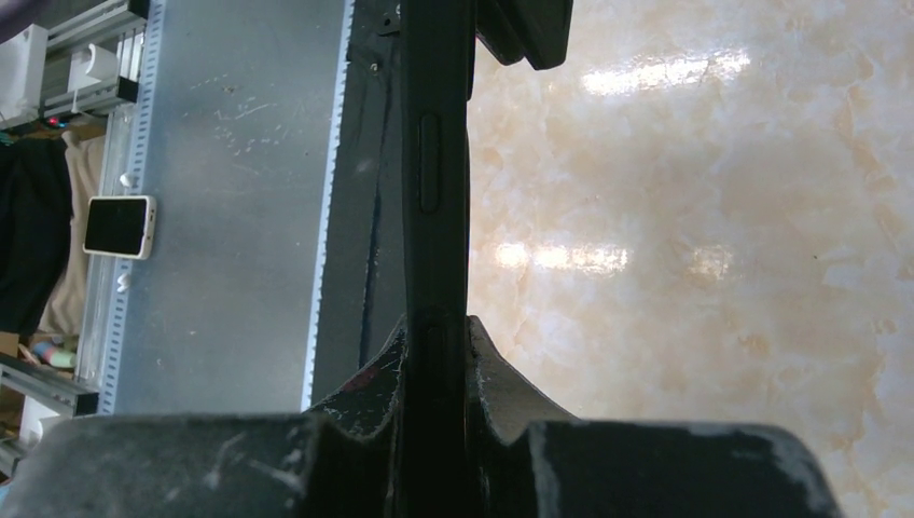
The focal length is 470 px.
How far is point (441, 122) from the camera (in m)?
0.083
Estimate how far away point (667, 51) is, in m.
0.299
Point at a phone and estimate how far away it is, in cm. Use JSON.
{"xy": [122, 215], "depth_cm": 60.6}
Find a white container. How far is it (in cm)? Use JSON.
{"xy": [24, 49], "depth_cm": 74.8}
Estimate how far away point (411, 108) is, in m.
0.083
